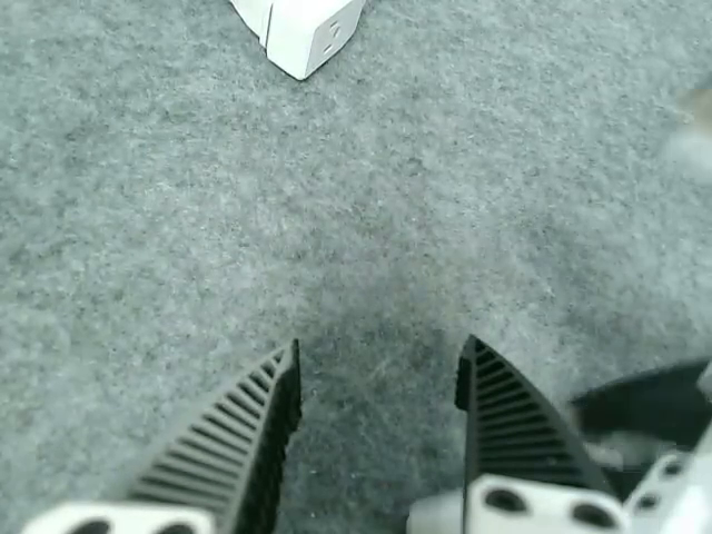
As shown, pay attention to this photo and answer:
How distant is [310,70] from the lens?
18.8cm

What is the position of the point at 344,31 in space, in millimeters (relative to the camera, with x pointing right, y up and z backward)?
(0, 87, -188)

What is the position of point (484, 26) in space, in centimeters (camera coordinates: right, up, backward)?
(6.3, 10.8, -22.8)

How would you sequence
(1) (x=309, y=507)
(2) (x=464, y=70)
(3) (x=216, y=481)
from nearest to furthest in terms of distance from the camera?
(3) (x=216, y=481), (1) (x=309, y=507), (2) (x=464, y=70)

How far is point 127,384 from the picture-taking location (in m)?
0.15

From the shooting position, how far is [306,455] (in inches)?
6.24

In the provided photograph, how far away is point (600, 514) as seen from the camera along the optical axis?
0.232 feet

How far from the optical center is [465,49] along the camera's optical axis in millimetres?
220

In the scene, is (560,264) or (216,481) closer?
(216,481)

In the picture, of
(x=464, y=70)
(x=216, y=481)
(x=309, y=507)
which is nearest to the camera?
(x=216, y=481)

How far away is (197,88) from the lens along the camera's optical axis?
0.18 m

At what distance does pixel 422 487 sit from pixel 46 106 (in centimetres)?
17.5

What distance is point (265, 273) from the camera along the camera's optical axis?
168 millimetres

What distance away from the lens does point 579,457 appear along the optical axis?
0.08 meters

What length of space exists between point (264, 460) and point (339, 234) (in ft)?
0.32

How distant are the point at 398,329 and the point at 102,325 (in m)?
0.10

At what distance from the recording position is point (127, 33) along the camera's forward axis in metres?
0.18

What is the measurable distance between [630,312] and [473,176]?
0.09 metres

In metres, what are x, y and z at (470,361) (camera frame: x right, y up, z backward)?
(0.028, -0.021, -0.112)

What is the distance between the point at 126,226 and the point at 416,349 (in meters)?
0.10

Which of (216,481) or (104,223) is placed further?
(104,223)

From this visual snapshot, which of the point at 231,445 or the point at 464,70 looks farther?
the point at 464,70

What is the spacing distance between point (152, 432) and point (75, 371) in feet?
0.09
